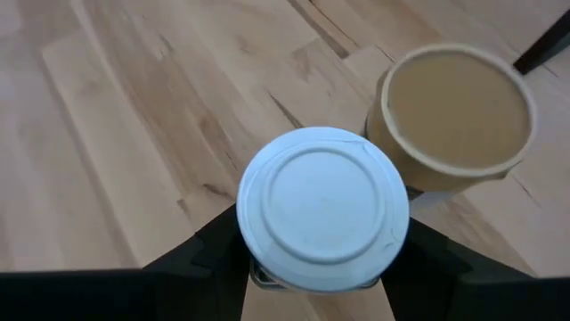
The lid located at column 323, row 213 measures 4.5 cm across.
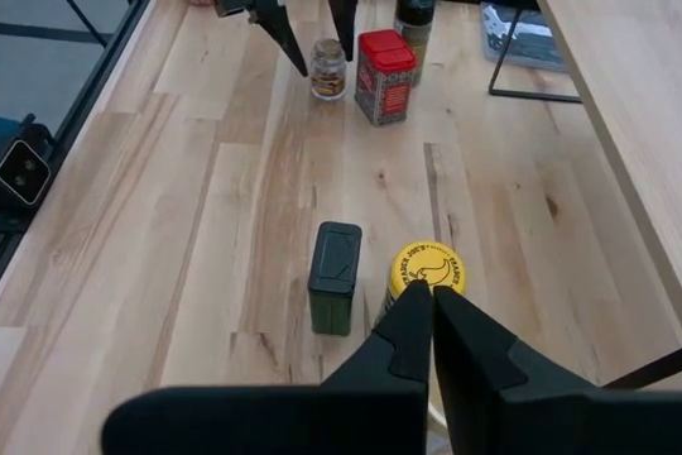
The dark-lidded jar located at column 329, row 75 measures 3.7 cm across.
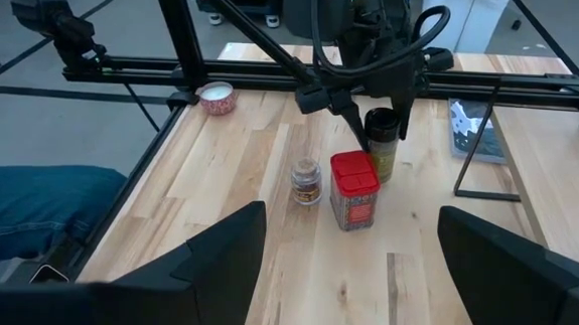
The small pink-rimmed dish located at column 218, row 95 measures 6.2 cm across.
